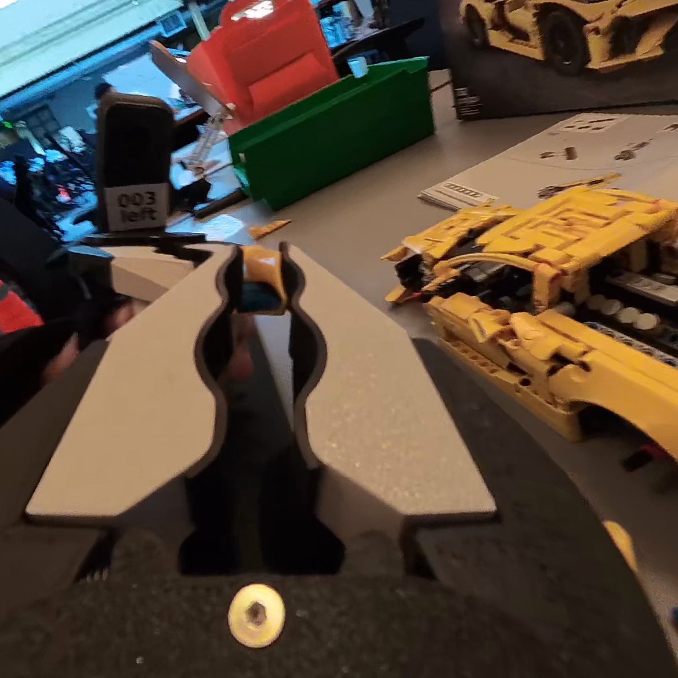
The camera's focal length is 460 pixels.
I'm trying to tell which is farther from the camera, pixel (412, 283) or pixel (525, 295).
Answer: From the camera's viewpoint, the farther of pixel (412, 283) and pixel (525, 295) is pixel (412, 283).
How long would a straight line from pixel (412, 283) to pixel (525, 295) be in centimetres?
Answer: The actual distance between pixel (412, 283) and pixel (525, 295) is close to 10.0 cm.
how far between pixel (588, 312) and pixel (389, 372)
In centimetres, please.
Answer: Between pixel (588, 312) and pixel (389, 372), the distance is 18.6 cm.
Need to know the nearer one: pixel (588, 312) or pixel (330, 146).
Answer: Of the two, pixel (588, 312) and pixel (330, 146), the one nearest the camera is pixel (588, 312).
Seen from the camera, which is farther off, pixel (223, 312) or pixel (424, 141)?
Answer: Between pixel (223, 312) and pixel (424, 141), the object deeper in the scene is pixel (424, 141).
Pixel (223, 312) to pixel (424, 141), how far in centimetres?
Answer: As the crow flies, pixel (223, 312) to pixel (424, 141) is 64.7 cm.
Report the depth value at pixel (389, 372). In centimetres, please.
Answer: The depth of pixel (389, 372) is 9.0 cm.
